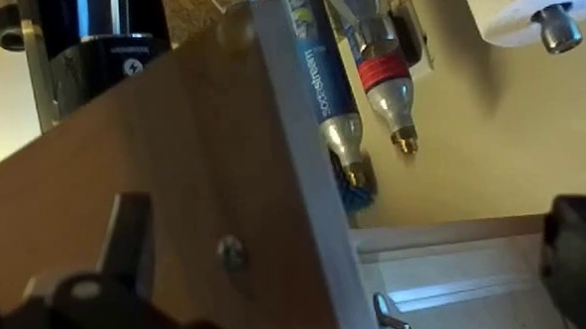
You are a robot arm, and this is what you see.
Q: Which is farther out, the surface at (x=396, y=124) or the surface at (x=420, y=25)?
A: The surface at (x=420, y=25).
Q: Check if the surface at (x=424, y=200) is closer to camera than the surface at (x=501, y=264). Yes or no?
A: No.
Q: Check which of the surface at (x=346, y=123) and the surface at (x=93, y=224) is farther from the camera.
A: The surface at (x=346, y=123).
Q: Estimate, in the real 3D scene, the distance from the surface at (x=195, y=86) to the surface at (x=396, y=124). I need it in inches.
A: About 30.2 in.
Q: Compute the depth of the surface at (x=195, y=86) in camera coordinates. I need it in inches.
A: About 7.9 in.
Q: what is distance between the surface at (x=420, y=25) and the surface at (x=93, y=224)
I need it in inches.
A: About 37.6 in.
